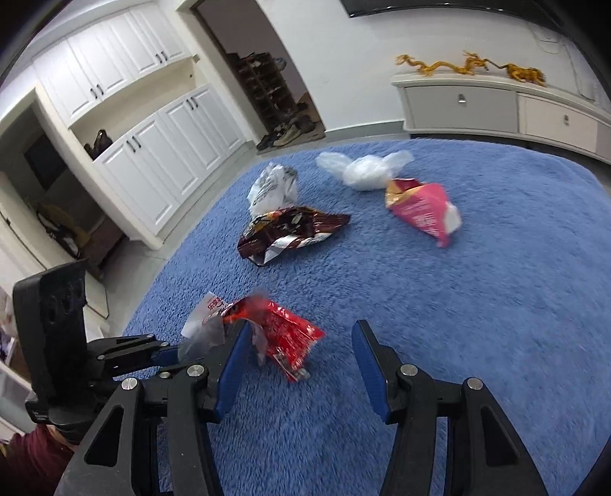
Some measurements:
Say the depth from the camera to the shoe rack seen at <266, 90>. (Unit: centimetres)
229.4
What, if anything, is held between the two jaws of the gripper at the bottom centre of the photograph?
Nothing is held between those two jaws.
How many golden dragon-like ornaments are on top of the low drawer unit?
There is one golden dragon-like ornament on top of the unit.
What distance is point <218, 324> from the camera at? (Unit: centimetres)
14.5
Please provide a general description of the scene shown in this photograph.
The photograph shows an indoor room, with crumpled wrappers and pieces of plastic lying on a blue, textured surface. Black gripper jaws with blue inner pads extend into the foreground, and another black gripper device is visible at the left. White cabinets, open doorways and a low drawer unit with a golden dragon-like ornament on top appear in the background.
